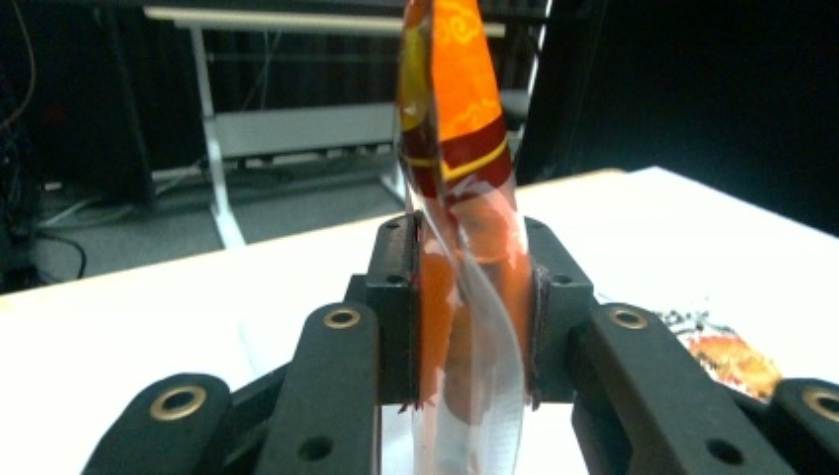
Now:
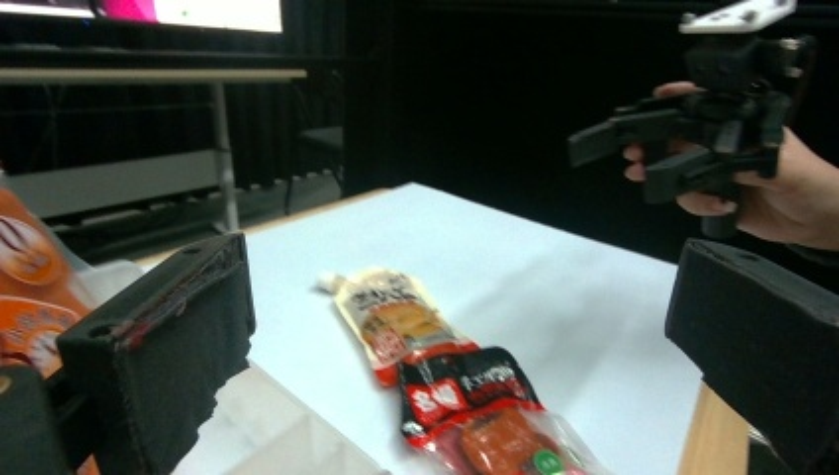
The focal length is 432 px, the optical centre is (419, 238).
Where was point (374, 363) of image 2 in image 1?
hidden
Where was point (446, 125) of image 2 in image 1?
[657, 100]
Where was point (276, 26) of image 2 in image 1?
out of view
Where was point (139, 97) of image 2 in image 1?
[335, 48]
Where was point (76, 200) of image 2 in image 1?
[275, 141]
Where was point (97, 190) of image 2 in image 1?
[292, 134]
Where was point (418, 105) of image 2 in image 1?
[624, 74]
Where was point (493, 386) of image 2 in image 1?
out of view
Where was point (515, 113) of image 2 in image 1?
[764, 91]
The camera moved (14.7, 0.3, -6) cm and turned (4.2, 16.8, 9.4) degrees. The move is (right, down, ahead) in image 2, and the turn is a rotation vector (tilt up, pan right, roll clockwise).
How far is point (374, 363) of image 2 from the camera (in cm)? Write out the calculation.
Same point in image 1: hidden, so can't triangulate
Estimated depth ≈ 33.8 cm
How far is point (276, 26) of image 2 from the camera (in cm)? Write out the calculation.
Same point in image 1: out of view, so can't triangulate
Estimated depth ≈ 167.2 cm
